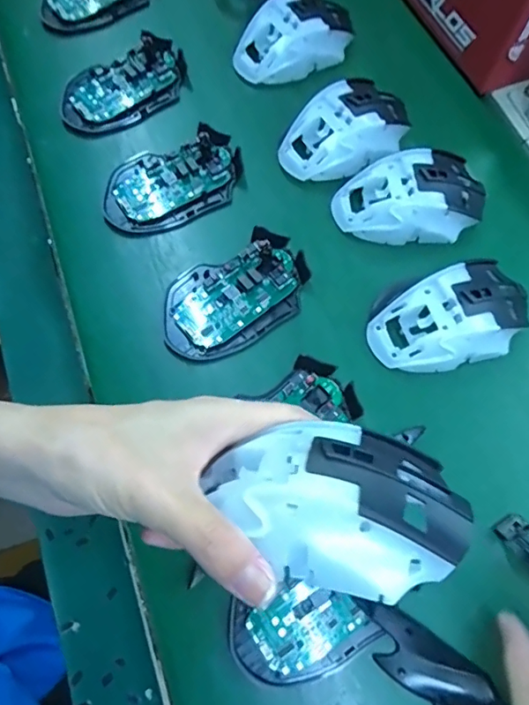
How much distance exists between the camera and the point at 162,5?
0.483 m

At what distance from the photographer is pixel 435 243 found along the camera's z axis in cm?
39.8

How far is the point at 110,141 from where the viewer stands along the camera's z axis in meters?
0.424

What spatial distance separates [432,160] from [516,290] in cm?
11.7

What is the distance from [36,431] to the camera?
18.8cm

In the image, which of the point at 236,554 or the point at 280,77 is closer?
the point at 236,554

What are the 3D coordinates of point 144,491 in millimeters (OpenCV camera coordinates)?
(-43, 50, 175)

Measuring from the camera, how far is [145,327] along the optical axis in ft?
1.184

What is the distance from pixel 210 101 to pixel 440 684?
0.475 m

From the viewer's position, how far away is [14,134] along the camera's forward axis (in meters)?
0.426

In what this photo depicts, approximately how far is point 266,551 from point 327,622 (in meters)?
0.142

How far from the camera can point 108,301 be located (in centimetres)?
37.0

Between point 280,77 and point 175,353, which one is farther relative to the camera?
point 280,77

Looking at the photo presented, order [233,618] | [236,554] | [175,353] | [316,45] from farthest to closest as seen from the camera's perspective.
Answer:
[316,45]
[175,353]
[233,618]
[236,554]

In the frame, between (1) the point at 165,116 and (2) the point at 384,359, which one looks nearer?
(2) the point at 384,359

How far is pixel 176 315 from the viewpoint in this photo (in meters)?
0.359

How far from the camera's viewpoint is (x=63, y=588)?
0.296 m

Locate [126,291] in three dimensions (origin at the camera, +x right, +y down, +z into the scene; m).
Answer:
(-0.103, -0.045, 0.372)

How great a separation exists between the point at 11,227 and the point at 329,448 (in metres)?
0.326

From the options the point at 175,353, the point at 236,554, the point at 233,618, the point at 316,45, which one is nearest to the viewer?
the point at 236,554

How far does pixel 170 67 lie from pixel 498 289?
0.330 metres

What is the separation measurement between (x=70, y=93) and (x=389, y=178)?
10.94 inches

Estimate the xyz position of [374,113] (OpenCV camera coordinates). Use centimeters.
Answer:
(8.5, -18.6, 40.3)
